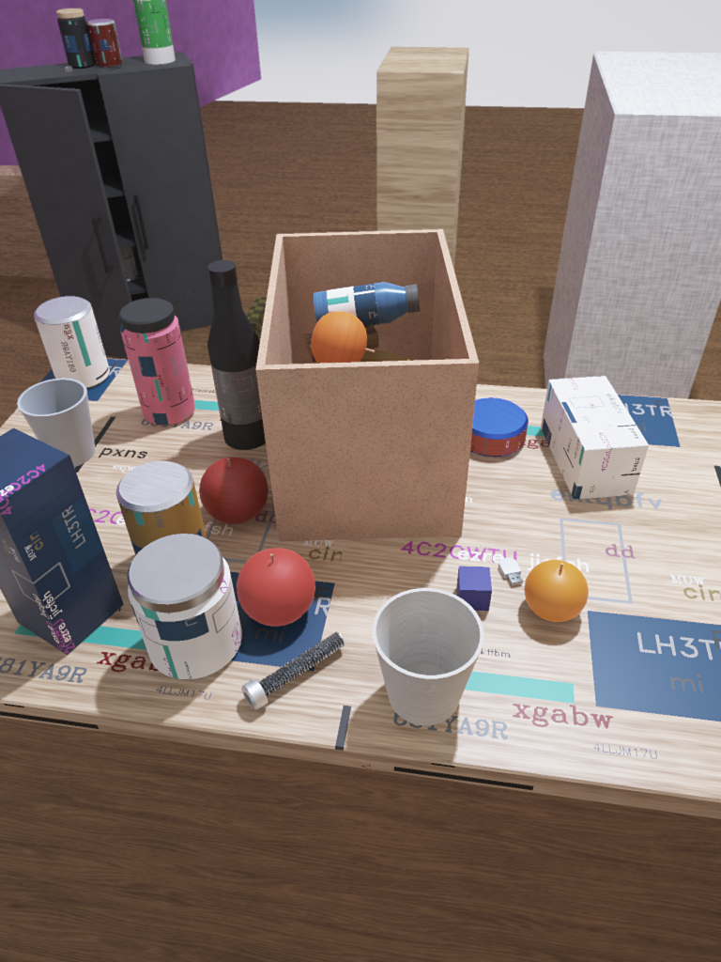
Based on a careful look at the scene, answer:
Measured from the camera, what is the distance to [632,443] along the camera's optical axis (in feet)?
2.628

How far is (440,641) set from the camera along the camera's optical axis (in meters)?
0.655

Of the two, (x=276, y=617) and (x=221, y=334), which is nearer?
(x=276, y=617)

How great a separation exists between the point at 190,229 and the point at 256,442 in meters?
1.705

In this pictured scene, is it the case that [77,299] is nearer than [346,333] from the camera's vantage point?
No

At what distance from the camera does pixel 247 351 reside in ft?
2.754

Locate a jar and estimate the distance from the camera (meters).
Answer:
(185, 605), 0.607 meters

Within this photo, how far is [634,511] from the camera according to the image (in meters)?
0.827

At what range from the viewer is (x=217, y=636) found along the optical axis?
647 millimetres

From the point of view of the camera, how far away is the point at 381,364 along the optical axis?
25.99 inches

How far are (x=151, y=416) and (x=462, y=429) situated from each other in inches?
17.51

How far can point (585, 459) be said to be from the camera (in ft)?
2.639

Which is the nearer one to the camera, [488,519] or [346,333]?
[346,333]

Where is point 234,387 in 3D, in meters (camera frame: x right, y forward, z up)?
(-0.148, 0.863, 0.110)

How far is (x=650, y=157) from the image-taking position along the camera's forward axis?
1.488 metres

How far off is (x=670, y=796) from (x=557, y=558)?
258mm

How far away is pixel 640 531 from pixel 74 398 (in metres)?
0.686

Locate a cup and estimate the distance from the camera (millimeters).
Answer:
[62,425], 856 millimeters

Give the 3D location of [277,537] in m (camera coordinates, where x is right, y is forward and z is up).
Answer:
(-0.091, 0.807, -0.062)
